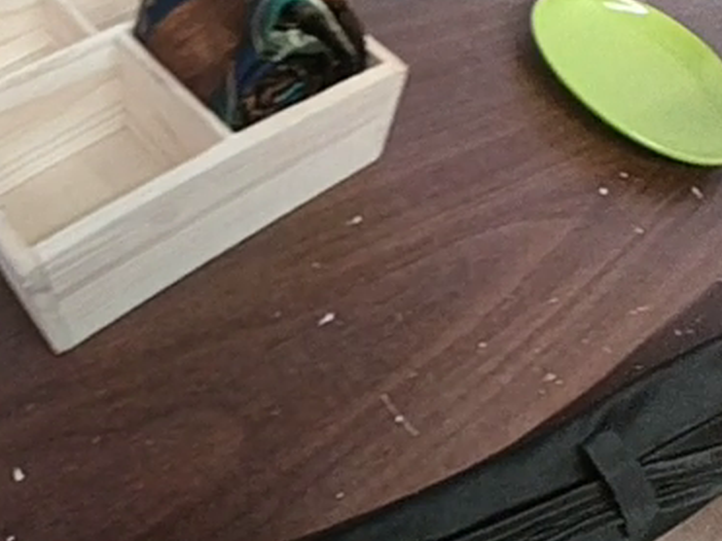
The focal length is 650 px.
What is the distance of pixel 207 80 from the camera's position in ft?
0.683

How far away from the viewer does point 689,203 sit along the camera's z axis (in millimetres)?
321

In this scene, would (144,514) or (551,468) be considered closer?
(144,514)

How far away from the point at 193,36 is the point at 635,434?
22.0 centimetres

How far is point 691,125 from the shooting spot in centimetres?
35.1

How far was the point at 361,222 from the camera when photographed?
0.267 metres

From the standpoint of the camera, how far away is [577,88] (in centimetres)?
32.3

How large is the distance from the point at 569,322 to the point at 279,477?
5.30 inches

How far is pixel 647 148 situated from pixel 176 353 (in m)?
0.269

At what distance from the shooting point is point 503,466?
0.221 metres

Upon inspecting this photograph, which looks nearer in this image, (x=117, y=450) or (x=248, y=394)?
(x=117, y=450)

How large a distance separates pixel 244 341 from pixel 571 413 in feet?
0.414

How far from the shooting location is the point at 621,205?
307 millimetres

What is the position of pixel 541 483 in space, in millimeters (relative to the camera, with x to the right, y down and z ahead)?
(66, 75, 220)

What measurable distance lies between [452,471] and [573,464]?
1.89 inches

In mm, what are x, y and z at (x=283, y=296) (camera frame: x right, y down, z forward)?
(-29, 10, 241)

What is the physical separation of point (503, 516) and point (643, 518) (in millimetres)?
57

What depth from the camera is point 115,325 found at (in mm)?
220

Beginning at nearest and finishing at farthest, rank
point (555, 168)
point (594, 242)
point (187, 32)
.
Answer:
point (187, 32), point (594, 242), point (555, 168)

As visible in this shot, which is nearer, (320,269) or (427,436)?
(427,436)

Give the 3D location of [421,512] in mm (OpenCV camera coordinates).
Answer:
(21, 80, 206)

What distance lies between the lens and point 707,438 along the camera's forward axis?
0.243m

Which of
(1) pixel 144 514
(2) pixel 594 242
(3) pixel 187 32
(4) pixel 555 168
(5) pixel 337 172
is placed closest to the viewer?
(1) pixel 144 514
